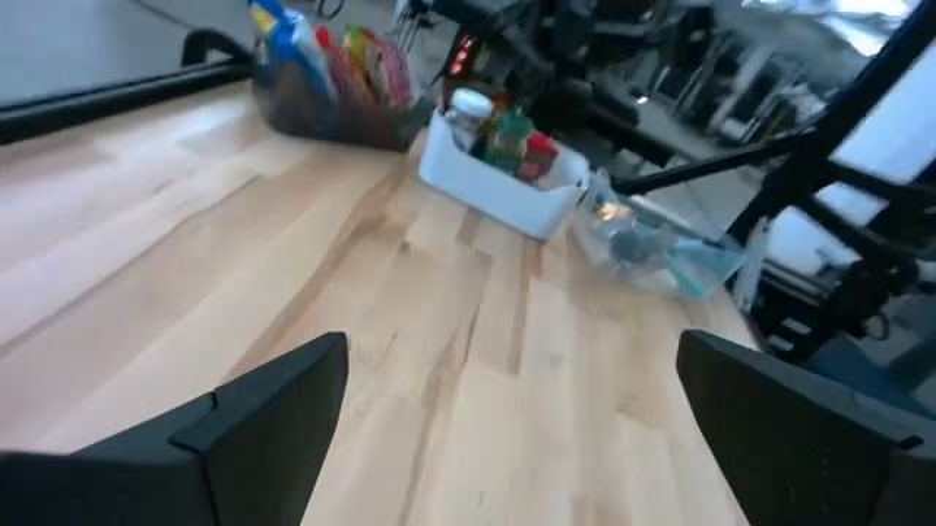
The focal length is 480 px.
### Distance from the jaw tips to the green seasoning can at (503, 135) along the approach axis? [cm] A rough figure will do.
The green seasoning can at (503, 135): 44 centimetres.

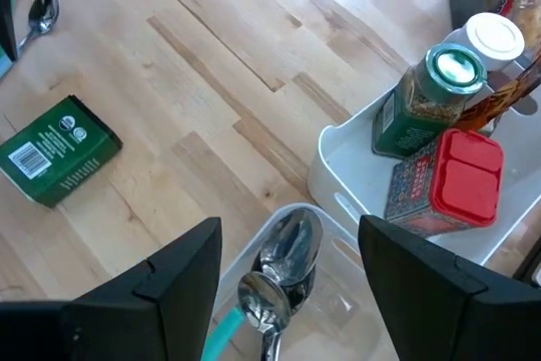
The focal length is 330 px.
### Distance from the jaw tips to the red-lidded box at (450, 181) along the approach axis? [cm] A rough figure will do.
The red-lidded box at (450, 181): 11 centimetres.

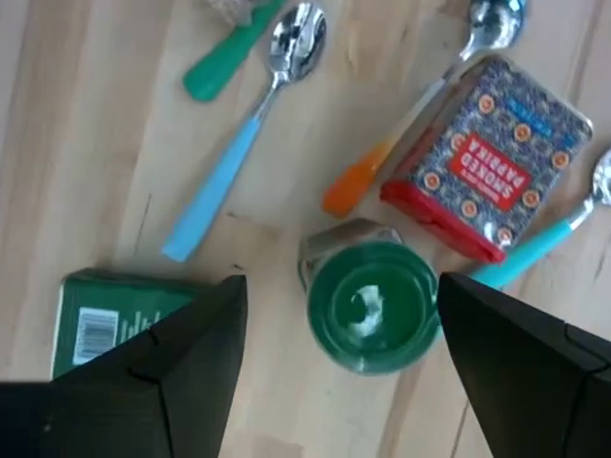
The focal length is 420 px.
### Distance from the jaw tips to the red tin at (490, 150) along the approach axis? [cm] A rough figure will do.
The red tin at (490, 150): 10 centimetres.

